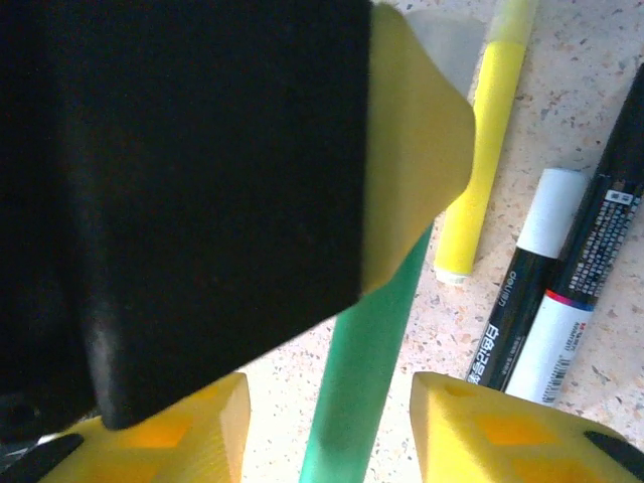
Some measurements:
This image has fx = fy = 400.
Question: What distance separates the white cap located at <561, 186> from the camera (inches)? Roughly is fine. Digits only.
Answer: 5

